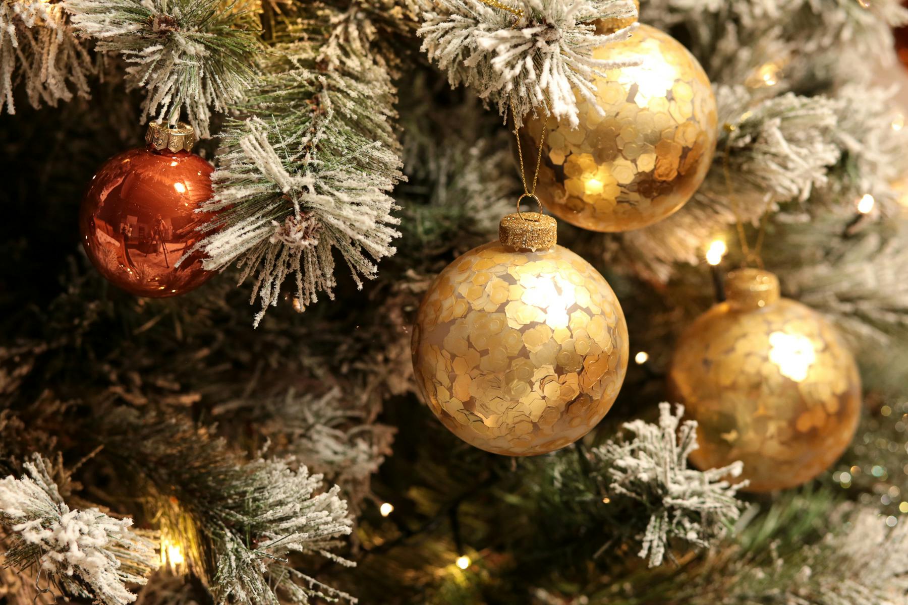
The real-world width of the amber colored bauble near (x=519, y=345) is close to 0.078 metres.
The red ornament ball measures 0.061 metres across.
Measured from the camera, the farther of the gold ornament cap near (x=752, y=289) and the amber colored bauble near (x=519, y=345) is the gold ornament cap.
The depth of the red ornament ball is 0.385 metres.
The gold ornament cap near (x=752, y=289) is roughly 0.024 metres across.
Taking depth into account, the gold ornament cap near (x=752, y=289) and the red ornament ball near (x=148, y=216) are 0.270 metres apart.
